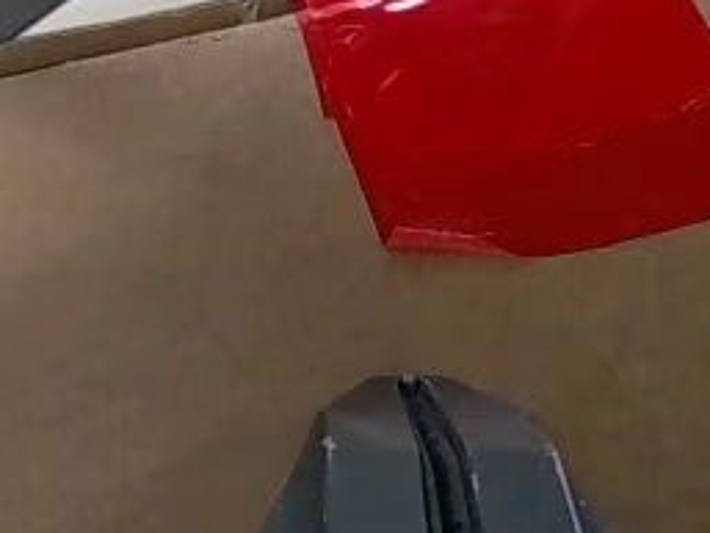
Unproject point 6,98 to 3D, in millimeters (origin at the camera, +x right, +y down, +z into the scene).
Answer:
(-43, -21, 136)

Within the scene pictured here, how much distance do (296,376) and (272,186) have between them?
0.080 ft

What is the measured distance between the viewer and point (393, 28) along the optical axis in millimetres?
135

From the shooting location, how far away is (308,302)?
11.6 centimetres

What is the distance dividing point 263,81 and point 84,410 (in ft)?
0.154

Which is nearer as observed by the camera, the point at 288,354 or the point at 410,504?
the point at 410,504

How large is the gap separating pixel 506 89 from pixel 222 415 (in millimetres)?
50

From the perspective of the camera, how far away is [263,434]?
4.21 inches

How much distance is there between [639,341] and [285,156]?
0.147ft

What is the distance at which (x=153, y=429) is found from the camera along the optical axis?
108 millimetres

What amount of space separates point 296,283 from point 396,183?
0.016 meters

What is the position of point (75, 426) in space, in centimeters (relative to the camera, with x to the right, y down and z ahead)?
(-2.8, 1.6, 10.8)

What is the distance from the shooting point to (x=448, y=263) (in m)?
0.116

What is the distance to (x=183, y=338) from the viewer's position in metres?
0.114

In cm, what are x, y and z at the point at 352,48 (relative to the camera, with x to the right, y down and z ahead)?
(0.0, -2.6, 13.4)

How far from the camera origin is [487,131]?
123 millimetres

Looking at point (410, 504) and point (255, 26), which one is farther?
point (255, 26)

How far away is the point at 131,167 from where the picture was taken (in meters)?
0.127

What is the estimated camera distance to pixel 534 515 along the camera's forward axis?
0.069 meters

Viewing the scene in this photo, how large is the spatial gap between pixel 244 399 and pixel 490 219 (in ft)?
0.107
